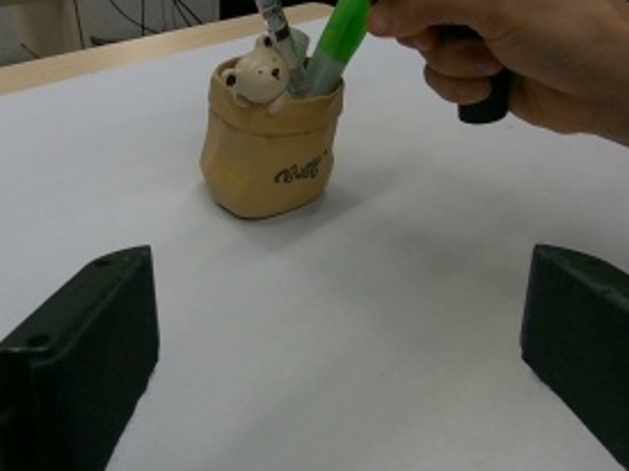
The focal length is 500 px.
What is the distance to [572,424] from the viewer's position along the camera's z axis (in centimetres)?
22.8

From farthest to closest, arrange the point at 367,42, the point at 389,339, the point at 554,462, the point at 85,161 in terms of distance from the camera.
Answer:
the point at 367,42 > the point at 85,161 > the point at 389,339 > the point at 554,462

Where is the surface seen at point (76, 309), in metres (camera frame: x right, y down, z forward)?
(-0.035, 0.011, 0.072)

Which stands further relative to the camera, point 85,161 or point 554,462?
point 85,161

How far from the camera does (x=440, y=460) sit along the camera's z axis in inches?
8.12

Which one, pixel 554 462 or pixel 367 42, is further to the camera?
pixel 367 42

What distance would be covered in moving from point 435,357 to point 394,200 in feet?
0.417

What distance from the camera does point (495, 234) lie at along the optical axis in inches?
12.89

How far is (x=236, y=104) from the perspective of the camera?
0.849 feet

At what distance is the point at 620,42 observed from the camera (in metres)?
0.202

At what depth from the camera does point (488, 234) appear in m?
0.326

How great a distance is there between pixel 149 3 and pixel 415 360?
2126mm

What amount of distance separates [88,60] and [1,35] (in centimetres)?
194.8

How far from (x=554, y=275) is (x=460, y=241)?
0.767 feet

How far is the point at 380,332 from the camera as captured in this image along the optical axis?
253mm

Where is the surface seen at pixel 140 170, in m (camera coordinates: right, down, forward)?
(-0.117, -0.044, 0.331)

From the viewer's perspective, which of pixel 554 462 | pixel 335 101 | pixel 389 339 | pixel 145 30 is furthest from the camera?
pixel 145 30

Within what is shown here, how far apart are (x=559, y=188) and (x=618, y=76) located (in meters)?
0.185

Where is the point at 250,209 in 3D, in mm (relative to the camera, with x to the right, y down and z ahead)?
(-38, -16, 296)

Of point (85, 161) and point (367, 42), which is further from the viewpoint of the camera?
point (367, 42)

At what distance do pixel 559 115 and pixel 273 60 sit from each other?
0.138m

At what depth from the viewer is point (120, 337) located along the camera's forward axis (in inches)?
3.15

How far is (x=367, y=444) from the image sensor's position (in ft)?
0.679
